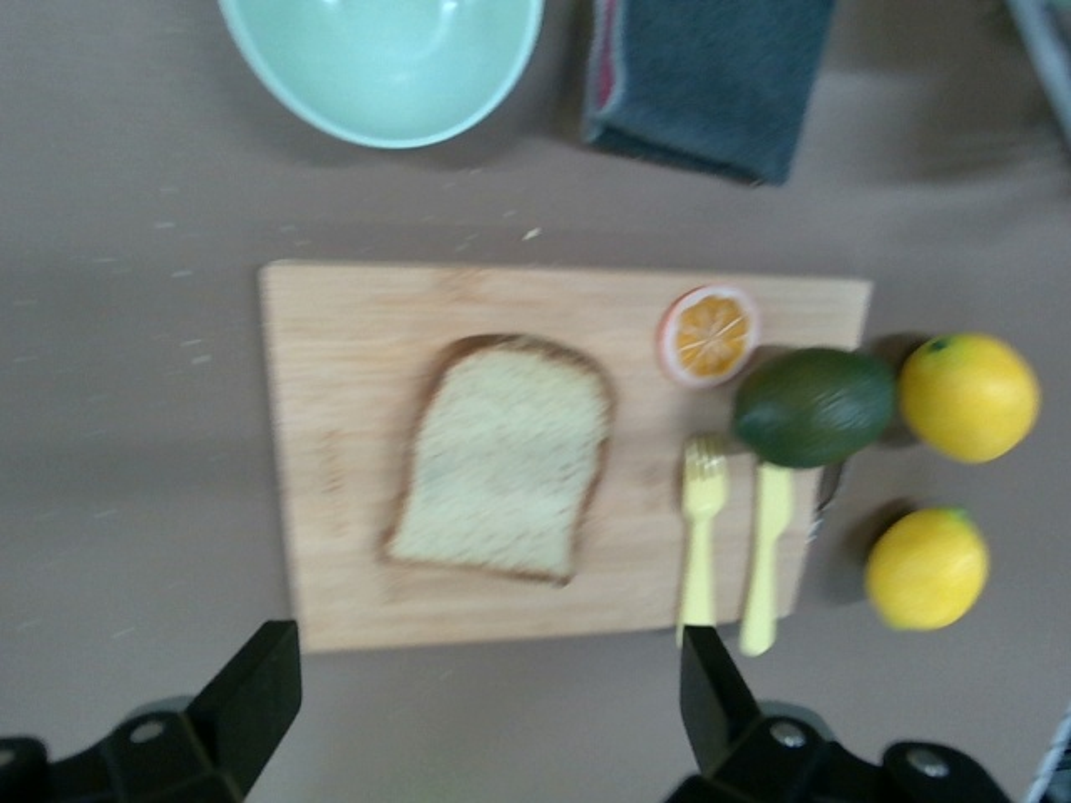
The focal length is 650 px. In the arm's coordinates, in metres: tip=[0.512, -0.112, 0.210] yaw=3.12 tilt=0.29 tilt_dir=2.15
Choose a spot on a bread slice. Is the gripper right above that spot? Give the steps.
Bread slice: pixel (511, 435)
Where the gripper would land: (453, 389)
Gap right in the picture ≈ 0.031 m
Gap up in the picture ≈ -0.029 m
Picture right, in the arm's axes = (cos(yaw), sin(yaw)) = (cos(3.12), sin(3.12)) = (-1.000, 0.022)
Picture up, in the arm's axes = (-sin(yaw), cos(yaw)) = (-0.022, -1.000)
Move = gap right · picture right + gap up · picture up = 0.031 · (-1.000, 0.022) + (-0.029) · (-0.022, -1.000) = (-0.030, 0.030) m
Goal = tip + move = (0.512, -0.112) + (-0.030, 0.030) = (0.482, -0.082) m
Length of the move = √((-0.030)² + 0.030²) = 0.042 m
Lined up (within 0.02 m)? 0.042 ≥ 0.02, so no
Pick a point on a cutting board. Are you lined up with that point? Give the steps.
Cutting board: pixel (355, 333)
Where the gripper would land: (453, 389)
Gap right in the picture ≈ -0.048 m
Gap up in the picture ≈ 0.034 m
Picture right, in the arm's axes = (cos(yaw), sin(yaw)) = (cos(3.12), sin(3.12)) = (-1.000, 0.022)
Picture up, in the arm's axes = (-sin(yaw), cos(yaw)) = (-0.022, -1.000)
Move = gap right · picture right + gap up · picture up = -0.048 · (-1.000, 0.022) + 0.034 · (-0.022, -1.000) = (0.047, -0.035) m
Goal = tip + move = (0.512, -0.112) + (0.047, -0.035) = (0.559, -0.147) m
Length of the move = √(0.047² + (-0.035)²) = 0.059 m
Lined up (within 0.02 m)? 0.059 ≥ 0.02, so no
